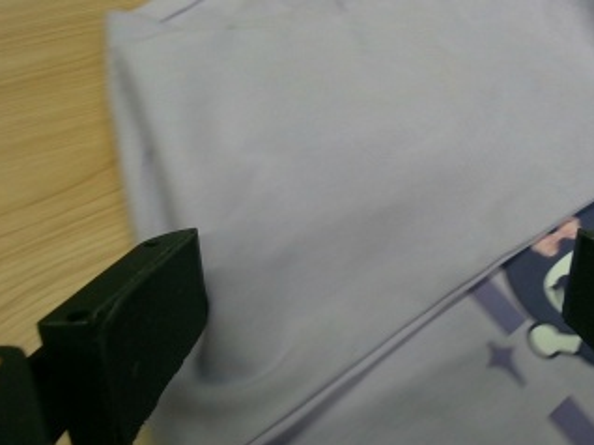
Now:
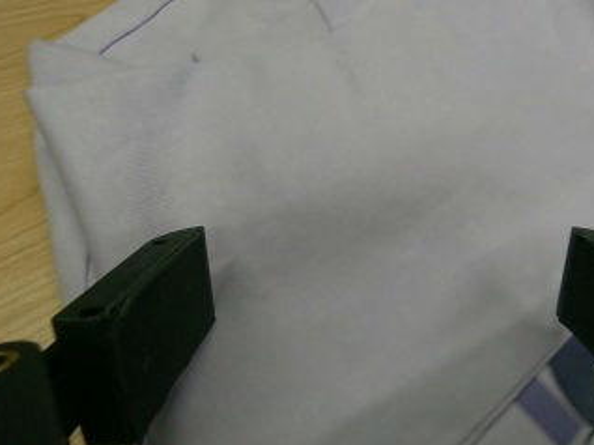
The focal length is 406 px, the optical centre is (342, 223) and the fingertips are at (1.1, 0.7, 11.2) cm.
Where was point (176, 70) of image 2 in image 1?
[221, 34]
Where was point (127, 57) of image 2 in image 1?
[183, 25]
